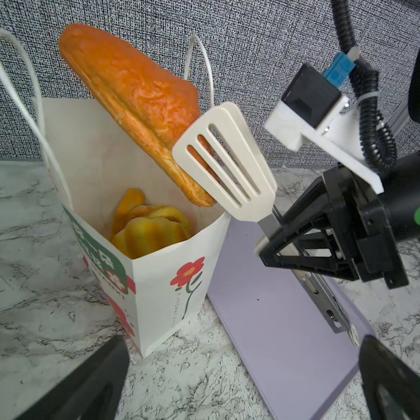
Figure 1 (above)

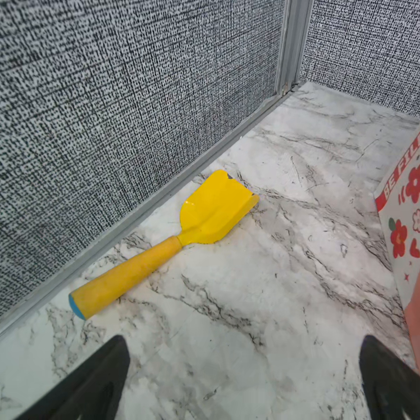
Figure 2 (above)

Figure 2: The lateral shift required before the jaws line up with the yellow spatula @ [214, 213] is 0.027 m to the left.
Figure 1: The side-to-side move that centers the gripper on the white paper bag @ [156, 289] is 0.075 m to the left.
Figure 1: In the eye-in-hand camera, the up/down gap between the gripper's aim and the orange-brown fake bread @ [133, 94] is 0.084 m up.
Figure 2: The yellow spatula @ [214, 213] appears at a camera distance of 0.272 m.
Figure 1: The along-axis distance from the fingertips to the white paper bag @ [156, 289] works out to 0.103 m.
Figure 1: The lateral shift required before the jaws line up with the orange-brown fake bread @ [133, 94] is 0.068 m to the left.
